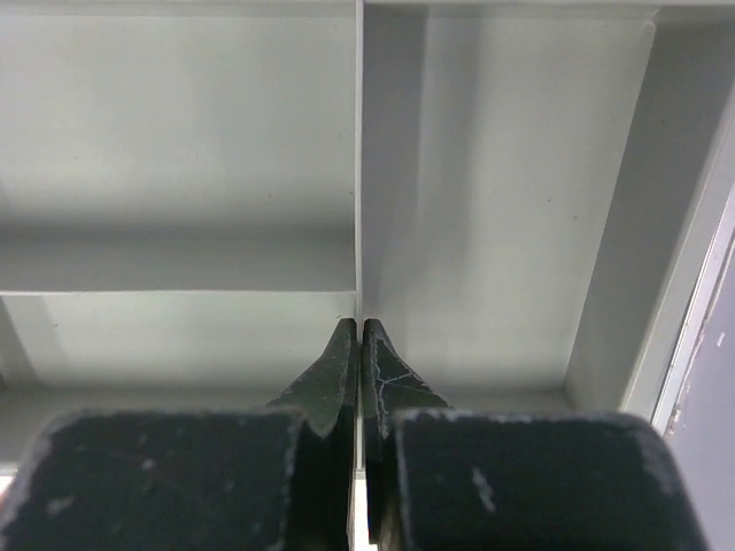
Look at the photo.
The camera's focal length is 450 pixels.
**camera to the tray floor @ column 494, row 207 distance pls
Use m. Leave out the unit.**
0.166

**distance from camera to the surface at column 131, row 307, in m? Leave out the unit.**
0.171

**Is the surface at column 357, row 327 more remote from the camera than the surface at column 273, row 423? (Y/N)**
Y.

